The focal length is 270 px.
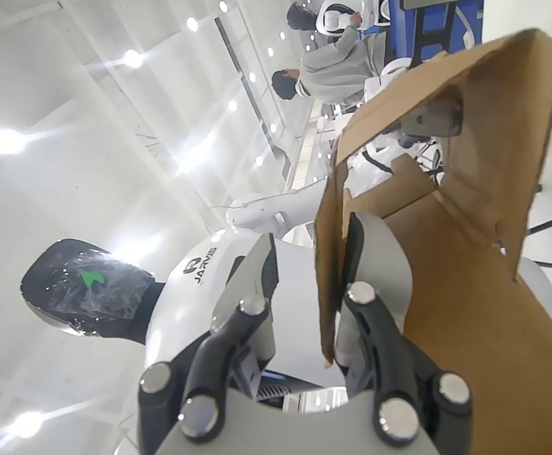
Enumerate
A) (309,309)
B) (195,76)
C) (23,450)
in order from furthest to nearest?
(195,76)
(23,450)
(309,309)

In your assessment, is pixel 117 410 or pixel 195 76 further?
pixel 195 76

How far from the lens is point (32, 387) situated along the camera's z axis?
9.225 ft

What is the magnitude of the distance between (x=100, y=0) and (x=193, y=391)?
202.21 inches

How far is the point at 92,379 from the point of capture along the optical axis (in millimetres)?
3216

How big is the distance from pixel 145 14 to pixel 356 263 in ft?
17.559

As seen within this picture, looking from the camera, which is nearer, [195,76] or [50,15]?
[50,15]

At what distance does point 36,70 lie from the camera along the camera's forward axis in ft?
9.913

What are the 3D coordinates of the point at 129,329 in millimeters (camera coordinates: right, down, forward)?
(-268, 187, 503)

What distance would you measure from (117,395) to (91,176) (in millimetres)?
2799

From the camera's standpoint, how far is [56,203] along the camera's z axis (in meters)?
3.158

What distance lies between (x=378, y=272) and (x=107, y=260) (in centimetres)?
56.9

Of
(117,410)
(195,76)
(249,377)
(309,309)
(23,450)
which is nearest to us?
(249,377)

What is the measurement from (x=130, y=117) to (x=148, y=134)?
1.011 feet

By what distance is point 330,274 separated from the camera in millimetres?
102

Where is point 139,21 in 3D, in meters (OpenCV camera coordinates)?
(-1.967, -2.997, 3.905)

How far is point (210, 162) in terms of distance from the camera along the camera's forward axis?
188.50 inches

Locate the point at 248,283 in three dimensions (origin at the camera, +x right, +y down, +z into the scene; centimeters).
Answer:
(-0.9, 2.0, 9.9)

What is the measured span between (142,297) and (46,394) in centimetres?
371.6

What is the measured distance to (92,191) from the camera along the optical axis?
3434 mm

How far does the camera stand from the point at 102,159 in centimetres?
351.8

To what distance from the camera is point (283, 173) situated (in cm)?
621.7
